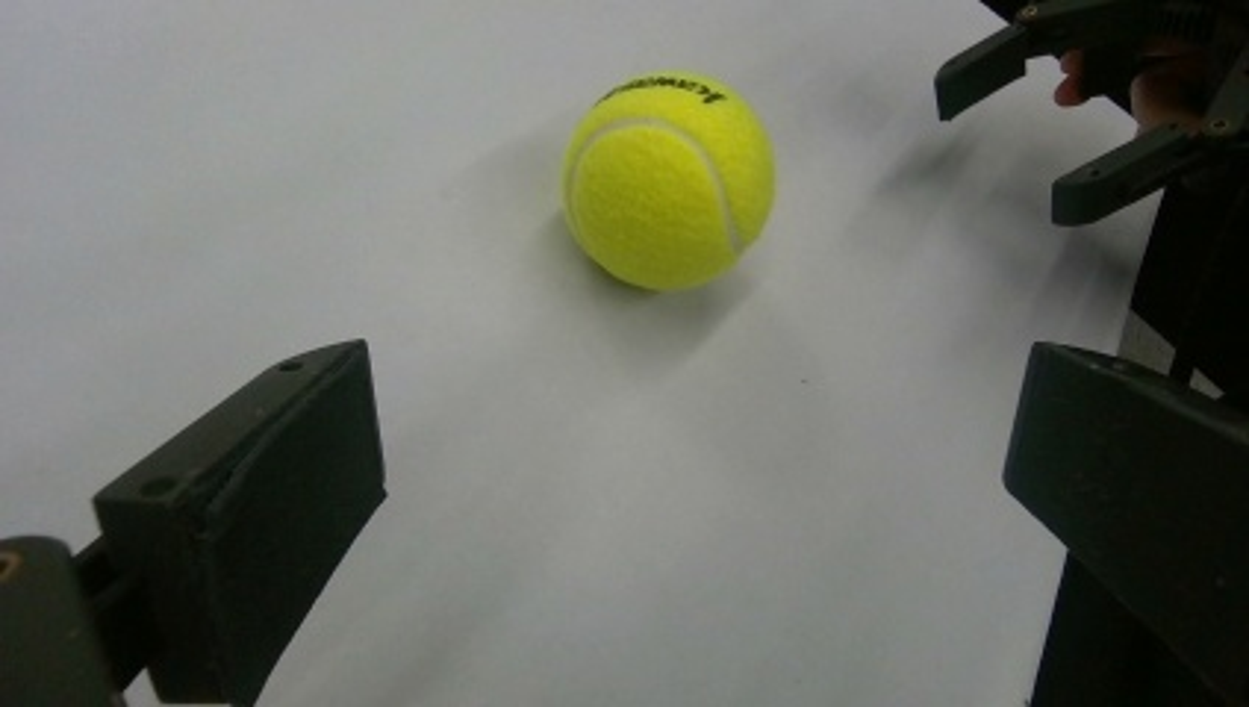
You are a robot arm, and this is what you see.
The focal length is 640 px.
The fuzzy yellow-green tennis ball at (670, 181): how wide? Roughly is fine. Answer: I'd put it at 6 centimeters.
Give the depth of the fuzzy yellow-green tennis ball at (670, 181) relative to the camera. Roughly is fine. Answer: About 17 centimeters.
